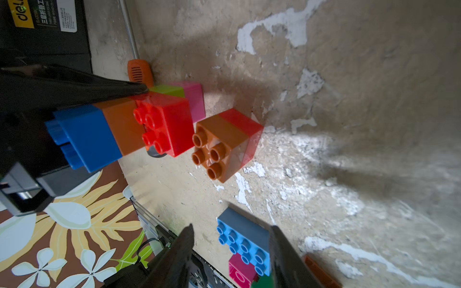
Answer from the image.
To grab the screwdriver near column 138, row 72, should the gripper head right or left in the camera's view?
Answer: left
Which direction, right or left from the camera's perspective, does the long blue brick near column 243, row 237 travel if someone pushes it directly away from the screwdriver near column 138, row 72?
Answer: right
